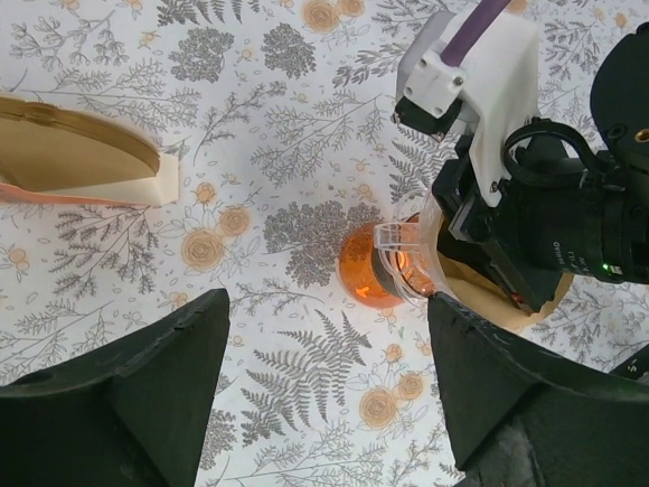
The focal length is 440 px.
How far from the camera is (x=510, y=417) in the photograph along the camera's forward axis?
0.080 meters

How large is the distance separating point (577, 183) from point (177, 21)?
416mm

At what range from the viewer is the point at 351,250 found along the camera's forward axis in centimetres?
44.9

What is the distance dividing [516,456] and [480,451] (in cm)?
2.0

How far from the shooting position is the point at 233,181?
1.435 feet

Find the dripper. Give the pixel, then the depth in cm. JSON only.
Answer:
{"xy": [377, 267], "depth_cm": 37.4}

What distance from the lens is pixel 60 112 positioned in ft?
1.029

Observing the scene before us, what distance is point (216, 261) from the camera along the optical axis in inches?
16.71

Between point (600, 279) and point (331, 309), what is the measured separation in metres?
0.282

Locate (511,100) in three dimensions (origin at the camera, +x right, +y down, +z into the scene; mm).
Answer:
(78, -60, 179)

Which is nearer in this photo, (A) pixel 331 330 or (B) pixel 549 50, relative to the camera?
(A) pixel 331 330

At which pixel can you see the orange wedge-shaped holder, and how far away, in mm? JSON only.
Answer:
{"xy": [63, 156], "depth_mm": 345}

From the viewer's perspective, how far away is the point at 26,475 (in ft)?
0.185

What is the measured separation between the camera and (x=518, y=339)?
9.8 centimetres

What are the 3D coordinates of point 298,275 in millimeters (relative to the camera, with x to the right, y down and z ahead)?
(-26, 33, 442)

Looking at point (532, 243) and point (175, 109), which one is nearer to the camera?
point (532, 243)

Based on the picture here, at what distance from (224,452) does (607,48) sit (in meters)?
0.686

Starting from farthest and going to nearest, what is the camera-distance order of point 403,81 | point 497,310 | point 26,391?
point 497,310 → point 403,81 → point 26,391

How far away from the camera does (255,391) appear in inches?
16.47

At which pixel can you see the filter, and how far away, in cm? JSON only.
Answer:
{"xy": [498, 302], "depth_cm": 25.4}
